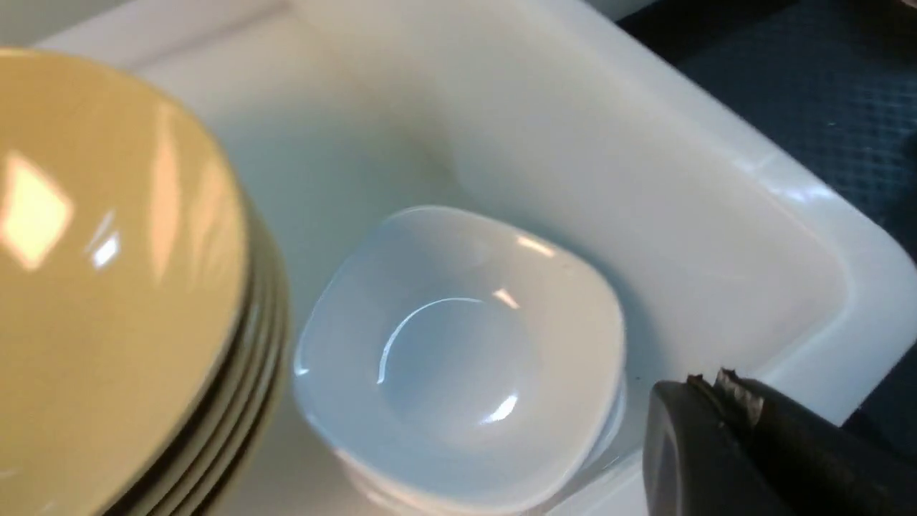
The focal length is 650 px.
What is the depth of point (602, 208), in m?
0.282
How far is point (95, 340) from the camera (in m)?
0.265
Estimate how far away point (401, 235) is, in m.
0.295
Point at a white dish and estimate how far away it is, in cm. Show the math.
Pixel: (460, 362)
Edge pixels: (323, 293), (599, 431)
Span in pixels = sqrt((599 - 323)^2 + (431 - 293)^2) = 309 px
Actual span: about 13.4 cm
Depth = focal length * actual span / span in pixels = 650 * 13.4 / 309 = 28.2 cm
